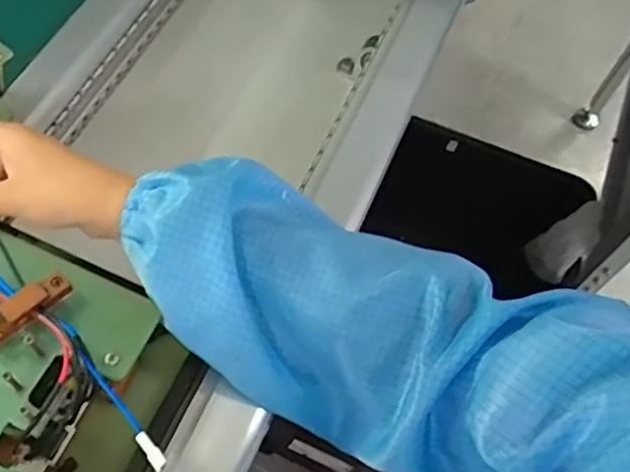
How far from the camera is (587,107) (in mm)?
1803

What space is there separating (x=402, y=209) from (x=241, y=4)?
71.0 centimetres

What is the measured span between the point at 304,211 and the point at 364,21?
1.961 feet

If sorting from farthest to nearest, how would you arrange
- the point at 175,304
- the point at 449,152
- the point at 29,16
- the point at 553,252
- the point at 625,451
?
the point at 449,152, the point at 553,252, the point at 29,16, the point at 175,304, the point at 625,451

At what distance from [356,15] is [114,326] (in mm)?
711

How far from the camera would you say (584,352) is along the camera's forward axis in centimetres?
31.0

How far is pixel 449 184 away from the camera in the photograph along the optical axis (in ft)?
4.264

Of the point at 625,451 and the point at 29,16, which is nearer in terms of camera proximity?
the point at 625,451

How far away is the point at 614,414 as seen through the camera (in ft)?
0.918

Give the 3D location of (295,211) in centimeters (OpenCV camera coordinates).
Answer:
(-1.4, -1.6, 42.5)

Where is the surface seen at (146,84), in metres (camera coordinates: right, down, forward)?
(-0.200, -0.178, 0.748)

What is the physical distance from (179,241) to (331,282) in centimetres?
9.2

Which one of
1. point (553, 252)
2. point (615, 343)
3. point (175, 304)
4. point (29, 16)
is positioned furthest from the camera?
point (553, 252)

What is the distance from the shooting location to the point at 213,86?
2.555 ft

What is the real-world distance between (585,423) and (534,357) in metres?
0.039

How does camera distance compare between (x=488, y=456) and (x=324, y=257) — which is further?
(x=324, y=257)

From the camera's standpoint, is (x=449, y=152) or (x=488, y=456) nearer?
(x=488, y=456)

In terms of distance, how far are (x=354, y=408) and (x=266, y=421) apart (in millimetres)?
55

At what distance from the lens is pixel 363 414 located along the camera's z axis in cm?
39.2

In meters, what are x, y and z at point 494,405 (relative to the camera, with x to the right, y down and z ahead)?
(0.086, 0.083, 0.322)

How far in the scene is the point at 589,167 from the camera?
5.668 ft

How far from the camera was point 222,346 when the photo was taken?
1.234 feet

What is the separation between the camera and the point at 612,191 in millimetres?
1432
